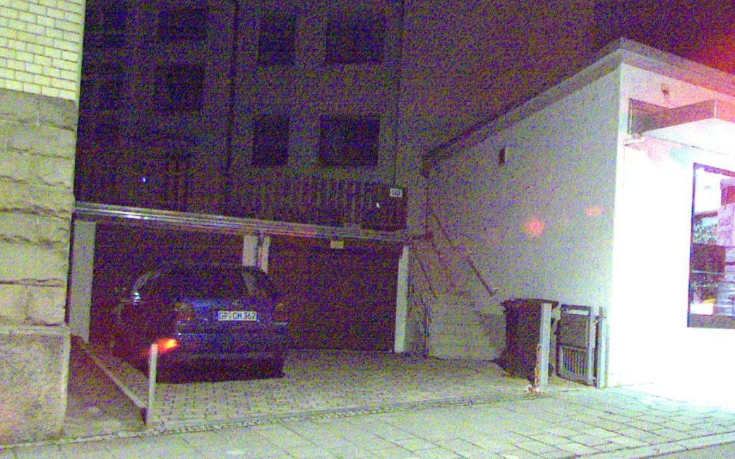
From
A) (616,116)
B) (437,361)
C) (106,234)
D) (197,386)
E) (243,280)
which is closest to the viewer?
(197,386)

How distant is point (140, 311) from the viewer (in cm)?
790

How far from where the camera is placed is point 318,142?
19096 millimetres

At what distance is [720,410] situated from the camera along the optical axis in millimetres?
7212

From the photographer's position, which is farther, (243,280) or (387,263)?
(387,263)

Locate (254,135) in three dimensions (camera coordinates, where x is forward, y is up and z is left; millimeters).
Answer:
(22105, 2818, 3531)

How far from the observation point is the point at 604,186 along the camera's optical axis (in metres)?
9.08

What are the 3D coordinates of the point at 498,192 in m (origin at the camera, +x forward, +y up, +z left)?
(12.42, 0.63, -2.36)

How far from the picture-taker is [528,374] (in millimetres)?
8695

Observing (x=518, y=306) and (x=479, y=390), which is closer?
(x=479, y=390)

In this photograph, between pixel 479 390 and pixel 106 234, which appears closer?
pixel 479 390

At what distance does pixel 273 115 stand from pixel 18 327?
14.6m

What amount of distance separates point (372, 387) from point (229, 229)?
5725mm

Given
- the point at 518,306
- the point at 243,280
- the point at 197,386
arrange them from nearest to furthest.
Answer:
1. the point at 197,386
2. the point at 243,280
3. the point at 518,306

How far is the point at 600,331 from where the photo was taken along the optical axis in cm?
876

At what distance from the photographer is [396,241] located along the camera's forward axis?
44.7ft

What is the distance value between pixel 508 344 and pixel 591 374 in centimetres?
138

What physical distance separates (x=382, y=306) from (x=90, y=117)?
11642mm

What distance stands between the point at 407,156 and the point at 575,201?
324 inches

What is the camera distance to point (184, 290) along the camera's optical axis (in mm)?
7962

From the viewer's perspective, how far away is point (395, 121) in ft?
58.5

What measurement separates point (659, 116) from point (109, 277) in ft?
29.6

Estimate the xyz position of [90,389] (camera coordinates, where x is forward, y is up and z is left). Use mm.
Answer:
(7355, -1633, 2927)
